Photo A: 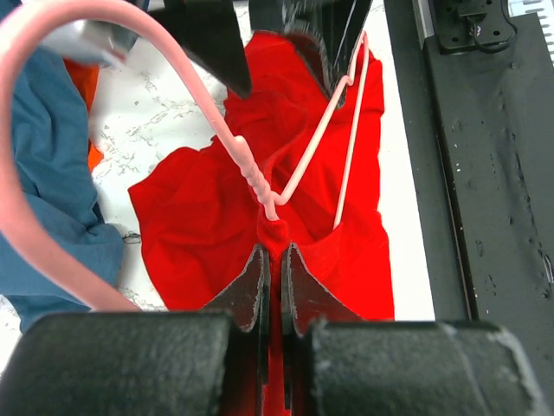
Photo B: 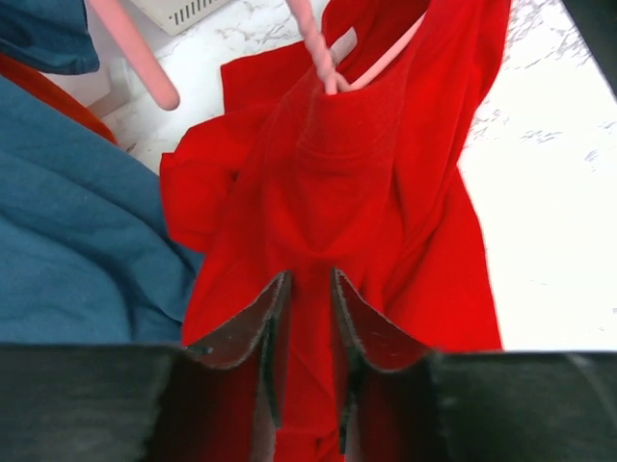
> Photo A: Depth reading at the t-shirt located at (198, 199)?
312 millimetres.
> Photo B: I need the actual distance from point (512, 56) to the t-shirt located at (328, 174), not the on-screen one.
182 millimetres.
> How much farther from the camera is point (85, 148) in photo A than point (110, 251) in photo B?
130 millimetres.
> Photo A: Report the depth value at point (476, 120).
334 millimetres.
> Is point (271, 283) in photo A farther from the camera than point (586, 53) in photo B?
No.
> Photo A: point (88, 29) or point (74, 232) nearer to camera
Point (88, 29).
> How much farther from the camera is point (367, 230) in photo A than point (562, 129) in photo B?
77 millimetres.
